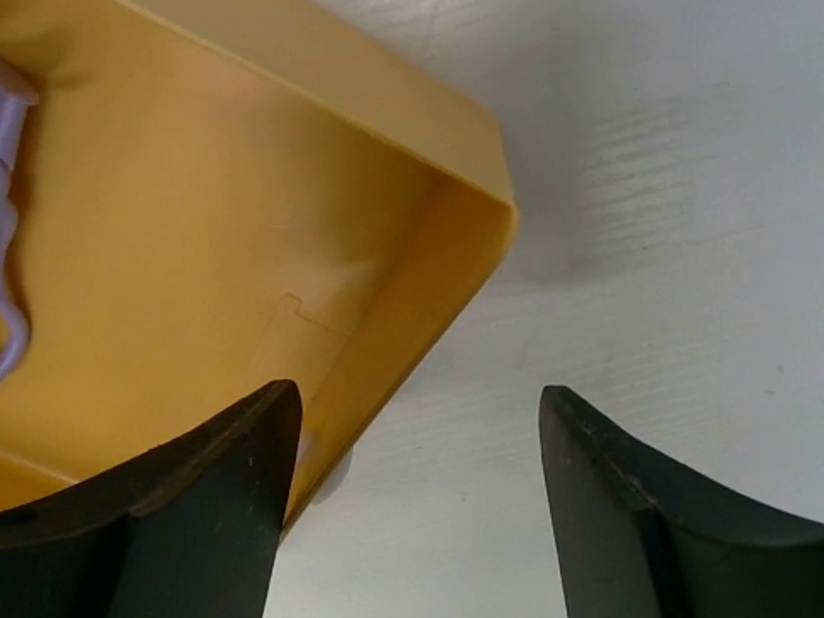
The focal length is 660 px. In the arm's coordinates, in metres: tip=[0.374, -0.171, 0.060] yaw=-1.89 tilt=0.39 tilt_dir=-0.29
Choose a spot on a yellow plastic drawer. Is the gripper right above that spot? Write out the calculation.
Yellow plastic drawer: pixel (217, 242)
Spot straight below the gripper: (427, 319)
Offset right in the picture ≈ -0.054 m
Offset up in the picture ≈ 0.023 m
Picture right, in the arm's axes = (cos(yaw), sin(yaw)) = (cos(-1.89), sin(-1.89)) = (-0.314, -0.949)
Picture up, in the arm's axes = (-sin(yaw), cos(yaw)) = (0.949, -0.314)
Move = offset right × picture right + offset up × picture up = -0.054 × (-0.314, -0.949) + 0.023 × (0.949, -0.314) = (0.039, 0.044) m
Target = tip + move = (0.374, -0.171) + (0.039, 0.044) = (0.413, -0.127) m
Length of the move = √(0.039² + 0.044²) = 0.059 m
Lined up (within 0.02 m)? 0.059 ≥ 0.02, so no
